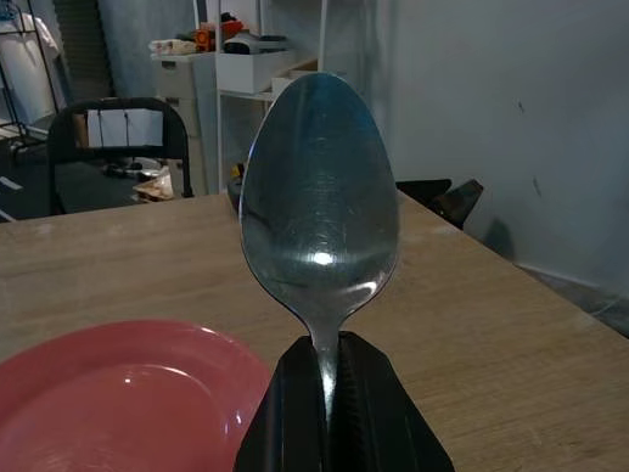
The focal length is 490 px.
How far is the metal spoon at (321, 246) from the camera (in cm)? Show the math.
Real size ≈ 3.8 cm
Opposite edges: (244, 250), (397, 244)
Size in pixels = √((397 - 244)² + (250 - 244)²) = 153 px
Distance from the camera = focal length · real size / size in pixels = 490 · 3.8 / 153 = 12.2 cm
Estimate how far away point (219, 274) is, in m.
0.48
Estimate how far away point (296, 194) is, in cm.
12.3
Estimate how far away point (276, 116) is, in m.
0.13
